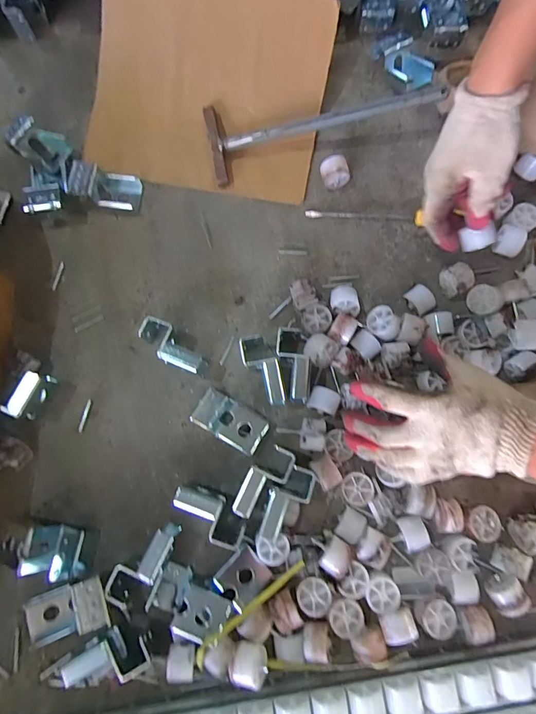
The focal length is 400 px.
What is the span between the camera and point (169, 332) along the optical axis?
1.496 ft

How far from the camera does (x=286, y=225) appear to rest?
1.728 feet

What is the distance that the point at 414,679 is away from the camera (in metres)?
0.387

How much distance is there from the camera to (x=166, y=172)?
1.769 ft

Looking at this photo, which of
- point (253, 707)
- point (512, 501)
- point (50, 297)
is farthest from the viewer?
point (50, 297)

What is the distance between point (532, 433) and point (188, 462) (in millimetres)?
346

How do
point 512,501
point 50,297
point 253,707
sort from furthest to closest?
point 50,297
point 512,501
point 253,707

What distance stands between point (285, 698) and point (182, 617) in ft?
0.402

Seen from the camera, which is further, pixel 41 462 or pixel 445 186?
pixel 41 462

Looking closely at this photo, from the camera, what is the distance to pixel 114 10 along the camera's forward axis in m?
0.486

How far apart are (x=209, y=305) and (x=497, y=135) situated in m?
0.344

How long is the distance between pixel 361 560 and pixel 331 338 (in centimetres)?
24.2

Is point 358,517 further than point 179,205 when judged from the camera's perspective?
No

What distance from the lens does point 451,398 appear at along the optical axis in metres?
0.362

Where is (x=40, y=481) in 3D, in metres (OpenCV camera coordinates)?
(-0.260, 0.142, 0.458)

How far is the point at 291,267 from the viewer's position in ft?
1.689

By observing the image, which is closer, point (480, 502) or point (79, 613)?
point (79, 613)

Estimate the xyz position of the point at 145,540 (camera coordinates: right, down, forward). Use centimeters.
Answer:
(-13.5, 20.2, 44.1)

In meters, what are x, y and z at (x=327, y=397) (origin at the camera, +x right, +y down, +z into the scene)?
(0.068, 0.047, 0.458)

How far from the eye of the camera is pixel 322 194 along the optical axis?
53.5 cm

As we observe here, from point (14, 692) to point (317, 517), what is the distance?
35.9cm

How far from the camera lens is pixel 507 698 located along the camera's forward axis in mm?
388

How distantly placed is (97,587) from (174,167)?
1.682 ft
